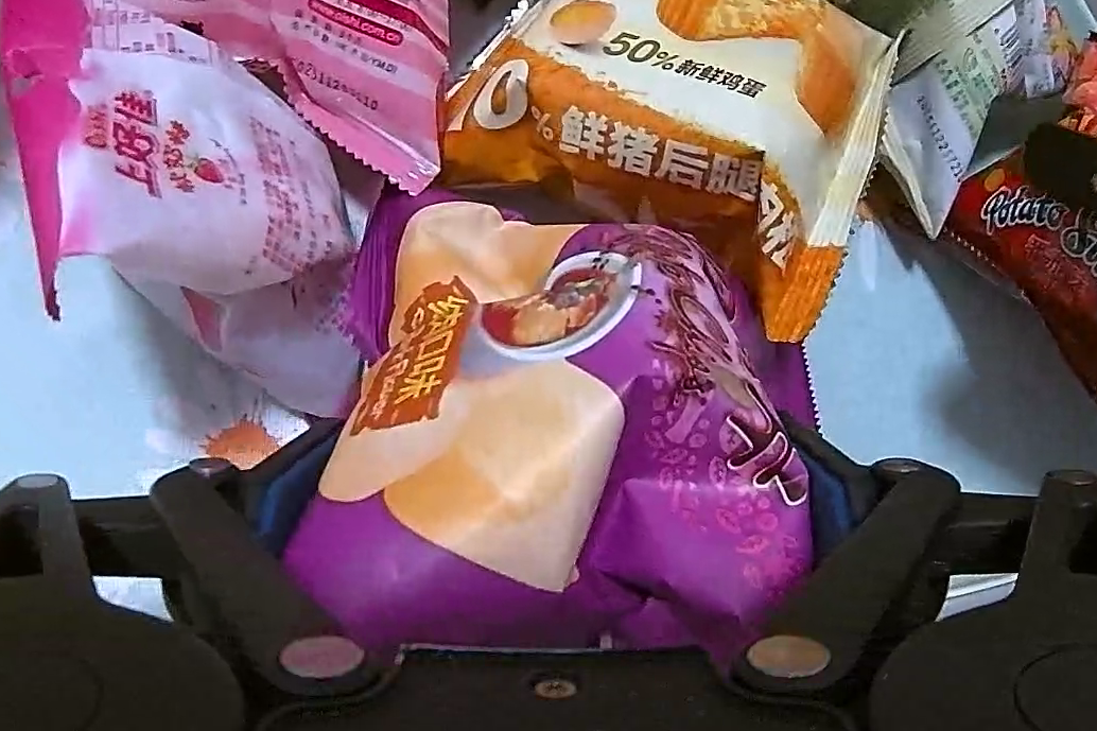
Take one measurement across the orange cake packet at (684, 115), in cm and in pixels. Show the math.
Real span ≈ 9.8 cm
Edge pixels: (504, 28), (859, 199)
Span in the image = √((859 - 504)² + (199 - 28)²) = 394 px
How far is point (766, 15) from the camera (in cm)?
17.9
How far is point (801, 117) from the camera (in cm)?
16.7
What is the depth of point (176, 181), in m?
0.133
